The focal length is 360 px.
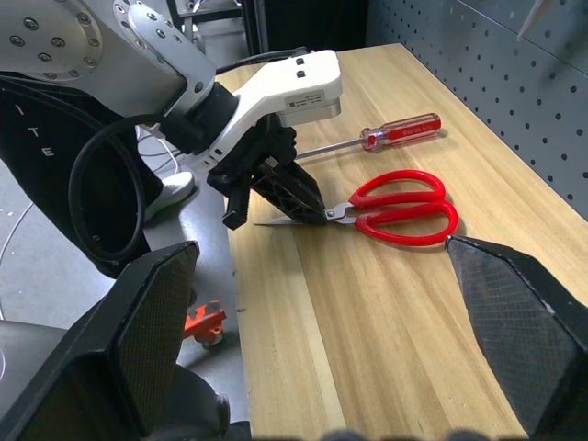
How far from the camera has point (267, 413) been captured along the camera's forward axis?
207mm

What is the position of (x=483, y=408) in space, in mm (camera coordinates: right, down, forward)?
(109, 105, 203)

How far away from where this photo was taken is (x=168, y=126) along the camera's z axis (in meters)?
0.224

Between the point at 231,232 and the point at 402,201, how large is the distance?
0.143 meters

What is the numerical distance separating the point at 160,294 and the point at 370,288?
0.201 meters

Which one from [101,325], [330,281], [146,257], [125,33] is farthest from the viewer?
[330,281]

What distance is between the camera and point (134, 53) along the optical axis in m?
0.193

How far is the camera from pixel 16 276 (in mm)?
1046

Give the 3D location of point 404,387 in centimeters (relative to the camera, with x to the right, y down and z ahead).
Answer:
(6.8, 9.7, 21.2)

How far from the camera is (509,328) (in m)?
0.074

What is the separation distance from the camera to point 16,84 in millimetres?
220

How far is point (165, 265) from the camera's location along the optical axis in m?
0.082

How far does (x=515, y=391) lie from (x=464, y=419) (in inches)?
6.16

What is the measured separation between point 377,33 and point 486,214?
42.4 cm

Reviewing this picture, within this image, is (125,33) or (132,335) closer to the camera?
(132,335)

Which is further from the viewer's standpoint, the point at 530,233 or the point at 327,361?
the point at 530,233

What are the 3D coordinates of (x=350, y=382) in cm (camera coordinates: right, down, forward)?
(3.6, 9.6, 21.6)

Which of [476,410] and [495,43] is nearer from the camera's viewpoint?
[476,410]

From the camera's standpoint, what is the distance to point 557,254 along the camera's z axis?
0.264 m

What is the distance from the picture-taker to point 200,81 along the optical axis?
0.723ft

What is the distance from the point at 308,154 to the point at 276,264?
0.127 metres

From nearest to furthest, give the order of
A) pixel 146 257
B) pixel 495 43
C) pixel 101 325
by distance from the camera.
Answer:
1. pixel 101 325
2. pixel 146 257
3. pixel 495 43

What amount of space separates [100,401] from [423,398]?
196 mm
